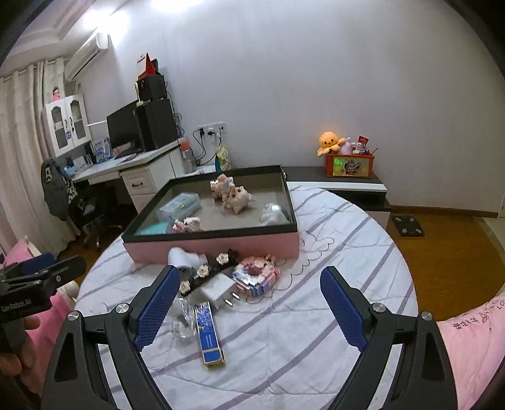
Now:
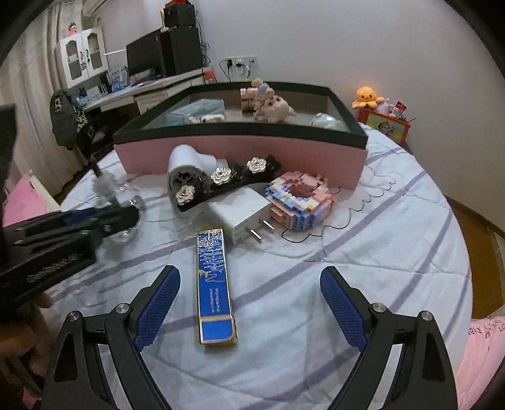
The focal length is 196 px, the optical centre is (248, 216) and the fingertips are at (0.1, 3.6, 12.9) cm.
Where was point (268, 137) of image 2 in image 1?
[229, 238]
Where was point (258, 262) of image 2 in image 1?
[232, 318]
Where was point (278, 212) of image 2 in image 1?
[240, 287]
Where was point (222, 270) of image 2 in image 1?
[211, 325]
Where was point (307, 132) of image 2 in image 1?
[253, 231]
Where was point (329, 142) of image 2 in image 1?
[270, 234]
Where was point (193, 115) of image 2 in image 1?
[177, 212]
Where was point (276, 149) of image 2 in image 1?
[237, 242]
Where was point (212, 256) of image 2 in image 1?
[204, 318]
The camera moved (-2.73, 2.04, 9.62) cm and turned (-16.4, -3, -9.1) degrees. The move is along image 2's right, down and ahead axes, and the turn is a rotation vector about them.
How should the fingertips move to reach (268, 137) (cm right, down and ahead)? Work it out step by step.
Same point in image 1: (229, 238)
Lens distortion: too large to triangulate
Estimated depth: about 15.8 cm
Right of the camera: about 1.7 cm
Down from the camera: about -6.8 cm
From the fingertips = (right, down, depth) - fingertips = (1.7, -6.8, 15.8) - (0.1, 3.6, 12.9) = (1.6, -10.4, 2.9) cm
Between the fingers? no
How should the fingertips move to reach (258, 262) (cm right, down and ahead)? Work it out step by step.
Same point in image 1: (232, 318)
Lens distortion: too large to triangulate
Estimated depth: about 13.2 cm
Right of the camera = (x - centre x) * depth / focal length = (258 - 248) * 13.2 / 196 = 0.7 cm
Down from the camera = (y - centre y) * depth / focal length = (262 - 216) * 13.2 / 196 = 3.1 cm
From the fingertips = (right, down, depth) - fingertips = (0.7, 3.1, 13.2) - (0.1, 3.6, 12.9) = (0.6, -0.5, 0.3) cm
Between the fingers? yes
